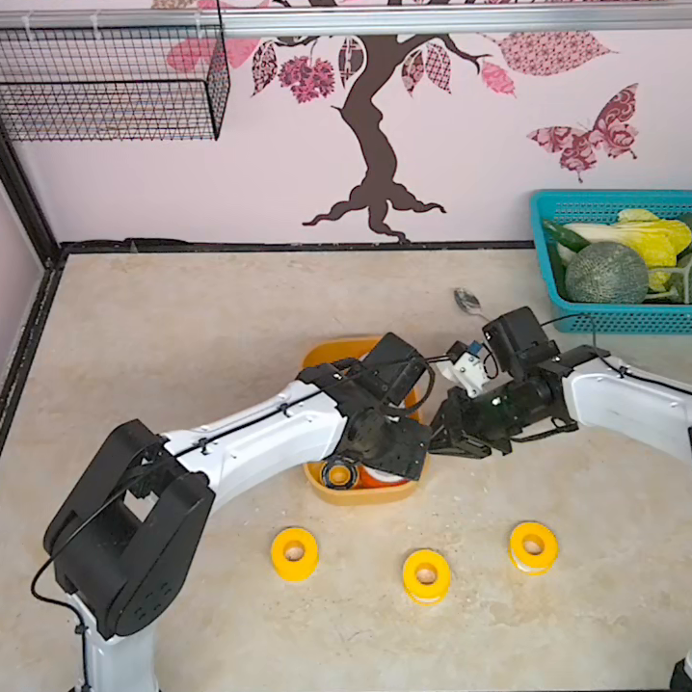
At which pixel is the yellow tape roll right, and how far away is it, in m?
(533, 545), 0.891 m
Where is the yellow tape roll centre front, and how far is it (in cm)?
(435, 592), 84.8 cm
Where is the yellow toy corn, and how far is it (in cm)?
(660, 243), 110.9 cm
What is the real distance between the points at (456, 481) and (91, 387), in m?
0.557
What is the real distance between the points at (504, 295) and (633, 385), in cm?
54.4
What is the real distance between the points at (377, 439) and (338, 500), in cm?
21.4
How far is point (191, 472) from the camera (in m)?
0.500
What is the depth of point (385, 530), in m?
0.906
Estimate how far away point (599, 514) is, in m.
0.924
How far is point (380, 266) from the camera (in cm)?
122.1
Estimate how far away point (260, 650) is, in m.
0.826
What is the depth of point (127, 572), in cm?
47.9
